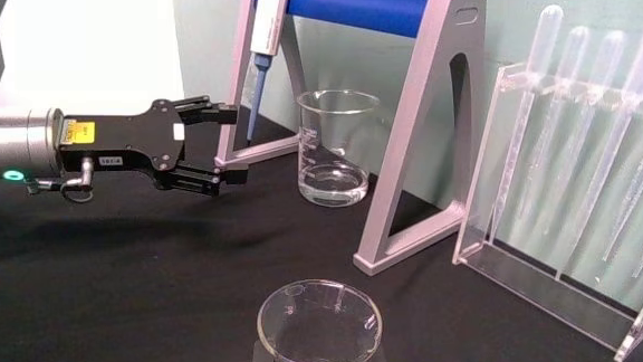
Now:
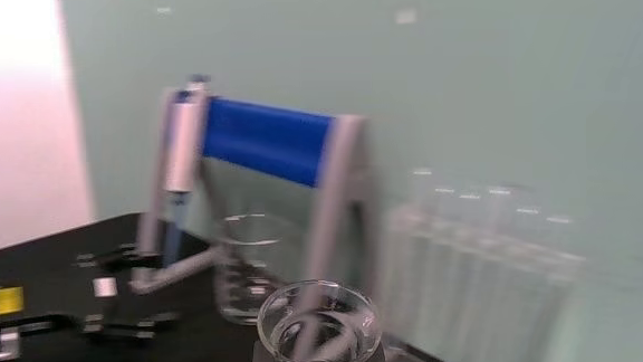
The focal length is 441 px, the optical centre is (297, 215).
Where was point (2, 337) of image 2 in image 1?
[81, 168]
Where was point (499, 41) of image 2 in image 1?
out of view
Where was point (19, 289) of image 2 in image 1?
[97, 124]
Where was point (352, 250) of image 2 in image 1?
[448, 132]
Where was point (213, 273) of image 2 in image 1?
[295, 157]
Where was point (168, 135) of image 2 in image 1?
out of view
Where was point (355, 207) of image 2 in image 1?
[459, 65]
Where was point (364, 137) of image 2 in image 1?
out of view
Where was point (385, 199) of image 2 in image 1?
[497, 66]
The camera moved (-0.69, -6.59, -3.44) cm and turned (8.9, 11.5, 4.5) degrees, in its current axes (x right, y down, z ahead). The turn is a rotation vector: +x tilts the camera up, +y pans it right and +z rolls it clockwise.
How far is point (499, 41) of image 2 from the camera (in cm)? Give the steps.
In image 1: out of view, so can't triangulate
Depth by eye ≈ 37.0 cm
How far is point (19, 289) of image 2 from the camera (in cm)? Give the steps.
In image 1: (97, 124)
Lens distortion: small
Without the rotation = (97, 124) rotated by (-8.9, -11.5, -4.5) degrees = (-22, 208)
Disparity in y = 208 − 289 = -81 px
Pixels from centre = 208 − 215 = -7 px
Depth = (focal length × move down − pixels from centre × move ahead) / disparity = (441 × (-6.59) − (-7) × (-3.44)) / (-81) = (-2906.19 − 24.08) / (-81) = -2930.27 / (-81) = 36.2 cm
